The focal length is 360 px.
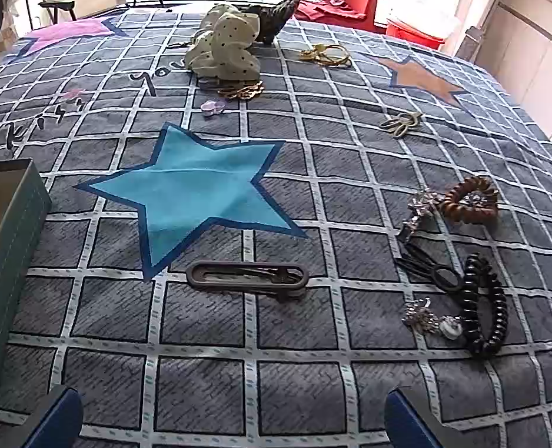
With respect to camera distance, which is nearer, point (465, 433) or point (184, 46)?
point (465, 433)

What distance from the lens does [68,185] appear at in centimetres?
20.3

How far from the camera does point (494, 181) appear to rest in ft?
0.92

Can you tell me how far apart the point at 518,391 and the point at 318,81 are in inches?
12.08

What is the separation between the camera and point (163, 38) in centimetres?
39.0

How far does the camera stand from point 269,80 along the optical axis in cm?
32.6

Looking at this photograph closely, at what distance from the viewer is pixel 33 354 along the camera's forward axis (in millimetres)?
131

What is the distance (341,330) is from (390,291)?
3.9cm

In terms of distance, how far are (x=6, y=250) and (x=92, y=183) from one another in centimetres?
8.0

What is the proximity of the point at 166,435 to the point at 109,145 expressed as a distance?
0.20 m

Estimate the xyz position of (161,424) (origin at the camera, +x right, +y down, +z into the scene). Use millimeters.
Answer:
(-45, 79, 123)

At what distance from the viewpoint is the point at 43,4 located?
107.7 centimetres

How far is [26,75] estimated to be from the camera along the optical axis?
31.6 centimetres

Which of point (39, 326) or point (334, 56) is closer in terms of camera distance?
point (39, 326)

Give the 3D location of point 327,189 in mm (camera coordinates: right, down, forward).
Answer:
(33, -23, 229)

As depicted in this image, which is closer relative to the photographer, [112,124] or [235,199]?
[235,199]

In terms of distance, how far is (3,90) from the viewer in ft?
0.96

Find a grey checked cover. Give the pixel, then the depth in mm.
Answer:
[287,411], 135 mm
